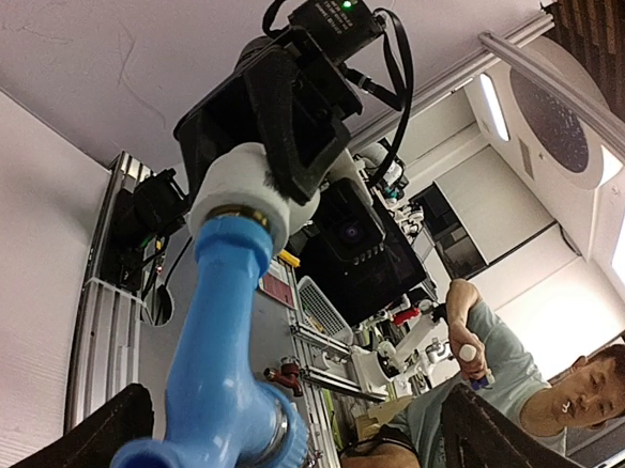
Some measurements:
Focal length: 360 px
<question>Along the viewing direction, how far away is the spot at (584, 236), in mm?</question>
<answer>3469 mm</answer>
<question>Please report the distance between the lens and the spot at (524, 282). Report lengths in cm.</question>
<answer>411.3 cm</answer>
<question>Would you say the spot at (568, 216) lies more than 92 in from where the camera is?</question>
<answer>Yes</answer>
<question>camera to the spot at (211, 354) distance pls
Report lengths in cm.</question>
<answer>8.4 cm</answer>
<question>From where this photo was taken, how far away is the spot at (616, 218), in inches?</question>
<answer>105.2 in</answer>
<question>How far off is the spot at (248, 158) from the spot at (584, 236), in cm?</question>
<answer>464.1 cm</answer>
